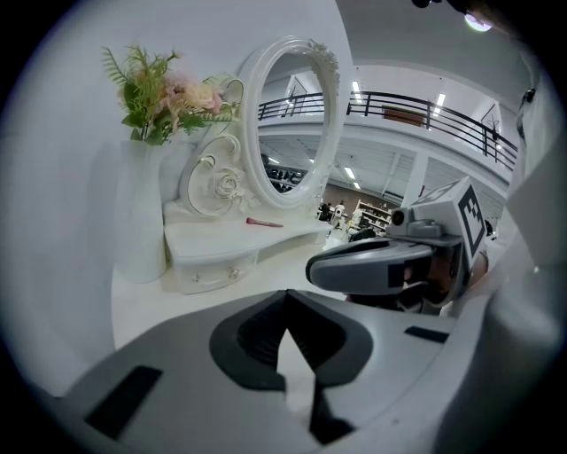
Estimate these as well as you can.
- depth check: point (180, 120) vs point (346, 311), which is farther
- Point (180, 120).
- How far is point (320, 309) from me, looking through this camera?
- 7.3 centimeters.
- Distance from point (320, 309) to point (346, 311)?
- 1.6 centimeters.
